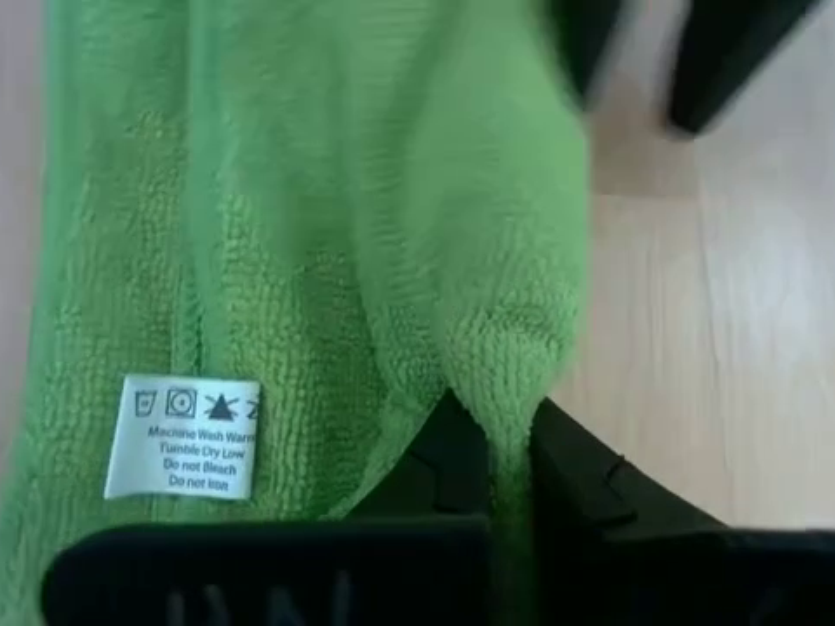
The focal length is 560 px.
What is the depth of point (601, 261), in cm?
14.9
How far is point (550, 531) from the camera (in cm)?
7.1
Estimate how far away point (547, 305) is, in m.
0.101
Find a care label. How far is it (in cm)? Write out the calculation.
Pixel: (185, 437)
Endpoints: (113, 436), (254, 443)
Span in the image = √((254 − 113)² + (443 − 436)²) = 141 px
Actual span ≈ 2.6 cm
Depth = focal length × actual span ÷ span in the image = 560 × 2.6 ÷ 141 = 10.3 cm
